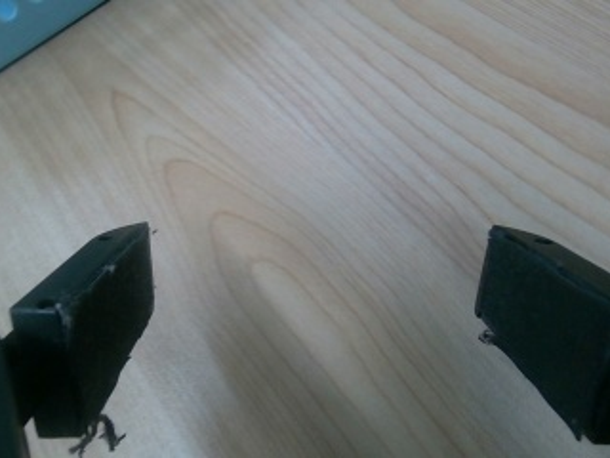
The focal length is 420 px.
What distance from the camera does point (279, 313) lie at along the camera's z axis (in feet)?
0.41

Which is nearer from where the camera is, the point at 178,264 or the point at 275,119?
the point at 178,264

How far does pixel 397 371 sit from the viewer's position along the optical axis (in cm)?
11.7

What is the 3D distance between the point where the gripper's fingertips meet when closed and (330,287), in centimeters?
2.0

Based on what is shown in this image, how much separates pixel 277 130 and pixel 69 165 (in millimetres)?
82

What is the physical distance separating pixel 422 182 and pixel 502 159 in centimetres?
2.7

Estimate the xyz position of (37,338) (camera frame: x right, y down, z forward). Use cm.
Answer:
(-4.1, 1.7, 6.0)

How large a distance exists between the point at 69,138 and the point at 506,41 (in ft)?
0.57

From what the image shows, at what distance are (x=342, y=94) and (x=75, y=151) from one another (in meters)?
0.11

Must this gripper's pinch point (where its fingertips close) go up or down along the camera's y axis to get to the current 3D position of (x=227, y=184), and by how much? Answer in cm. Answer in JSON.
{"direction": "up", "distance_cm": 2.2}

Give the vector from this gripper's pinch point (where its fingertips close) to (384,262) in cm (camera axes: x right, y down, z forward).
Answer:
(2.4, 0.4, 1.7)

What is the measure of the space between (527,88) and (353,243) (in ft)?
0.28

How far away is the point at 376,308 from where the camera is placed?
0.407 ft

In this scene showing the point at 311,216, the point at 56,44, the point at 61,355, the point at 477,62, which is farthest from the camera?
the point at 56,44

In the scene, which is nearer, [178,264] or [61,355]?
[61,355]

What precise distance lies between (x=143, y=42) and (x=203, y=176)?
0.257 feet

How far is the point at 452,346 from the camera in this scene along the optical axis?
118 mm

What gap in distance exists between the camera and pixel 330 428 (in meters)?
0.11

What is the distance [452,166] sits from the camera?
14.1cm

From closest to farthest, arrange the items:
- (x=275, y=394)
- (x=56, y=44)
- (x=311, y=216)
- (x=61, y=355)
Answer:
(x=61, y=355)
(x=275, y=394)
(x=311, y=216)
(x=56, y=44)

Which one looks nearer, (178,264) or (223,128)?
(178,264)

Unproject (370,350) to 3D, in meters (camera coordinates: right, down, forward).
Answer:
(0.018, 0.034, 0.119)

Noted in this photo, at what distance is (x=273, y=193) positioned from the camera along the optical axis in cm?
14.2

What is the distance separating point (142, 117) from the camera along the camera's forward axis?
0.16 metres

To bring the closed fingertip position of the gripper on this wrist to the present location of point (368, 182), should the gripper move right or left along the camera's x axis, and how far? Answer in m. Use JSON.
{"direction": "right", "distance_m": 0.021}

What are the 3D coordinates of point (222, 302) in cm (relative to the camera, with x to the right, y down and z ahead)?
(-2.6, 2.3, 12.8)

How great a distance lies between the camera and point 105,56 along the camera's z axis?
176 mm
